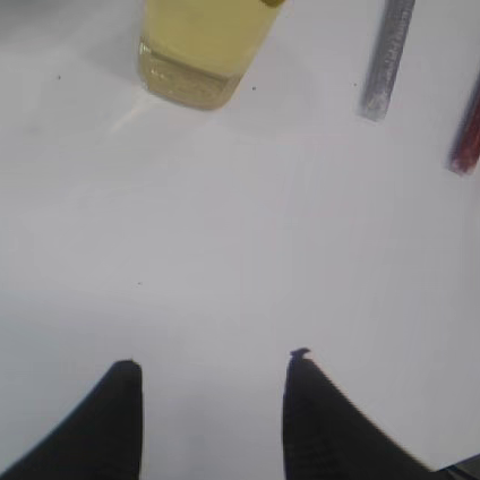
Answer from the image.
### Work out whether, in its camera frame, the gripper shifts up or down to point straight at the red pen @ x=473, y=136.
Up

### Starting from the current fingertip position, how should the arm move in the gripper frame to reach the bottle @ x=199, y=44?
0.2 inches left, 2.8 inches up, 7.4 inches forward

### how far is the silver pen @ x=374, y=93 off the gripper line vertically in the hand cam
1.6 inches up

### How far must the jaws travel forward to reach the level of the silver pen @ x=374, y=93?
About 10.4 inches

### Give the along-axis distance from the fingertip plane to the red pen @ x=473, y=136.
About 10.2 inches

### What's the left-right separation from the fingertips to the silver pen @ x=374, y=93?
4.1 inches right

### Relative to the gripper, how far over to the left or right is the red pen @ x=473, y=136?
6.6 inches right

